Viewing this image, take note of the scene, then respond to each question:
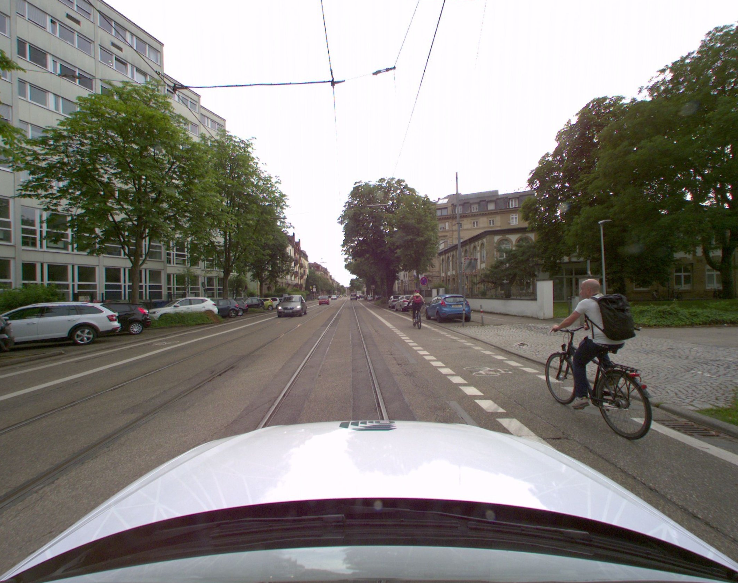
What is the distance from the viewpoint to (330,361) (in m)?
7.61

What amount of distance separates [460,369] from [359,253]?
40186 millimetres

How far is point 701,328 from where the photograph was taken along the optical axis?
38.0ft

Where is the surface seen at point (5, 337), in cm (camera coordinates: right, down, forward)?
(-974, 121, 887)

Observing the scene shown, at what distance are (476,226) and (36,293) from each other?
61.1 metres

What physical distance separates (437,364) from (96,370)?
746 cm

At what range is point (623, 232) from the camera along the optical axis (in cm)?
2150

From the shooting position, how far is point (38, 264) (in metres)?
23.1

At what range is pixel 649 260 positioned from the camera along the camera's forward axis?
20501 mm

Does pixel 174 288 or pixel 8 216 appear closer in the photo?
pixel 8 216

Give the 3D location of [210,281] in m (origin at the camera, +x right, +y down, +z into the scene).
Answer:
(-22.08, -1.29, 46.52)

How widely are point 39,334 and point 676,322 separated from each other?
21.8 metres

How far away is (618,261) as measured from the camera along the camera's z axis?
21.5 m

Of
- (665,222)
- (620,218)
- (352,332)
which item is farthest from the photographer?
(620,218)

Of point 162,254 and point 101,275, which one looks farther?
point 162,254

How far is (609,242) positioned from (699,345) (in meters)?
16.7

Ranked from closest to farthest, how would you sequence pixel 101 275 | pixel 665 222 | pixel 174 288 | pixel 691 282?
1. pixel 665 222
2. pixel 101 275
3. pixel 691 282
4. pixel 174 288

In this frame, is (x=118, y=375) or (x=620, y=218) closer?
(x=118, y=375)

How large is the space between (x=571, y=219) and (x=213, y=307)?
25958 millimetres

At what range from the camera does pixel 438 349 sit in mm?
9250

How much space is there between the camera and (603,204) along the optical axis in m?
22.6

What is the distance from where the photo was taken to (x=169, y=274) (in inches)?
1430

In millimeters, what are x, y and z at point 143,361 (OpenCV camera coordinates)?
(-5554, 1692, 8199)
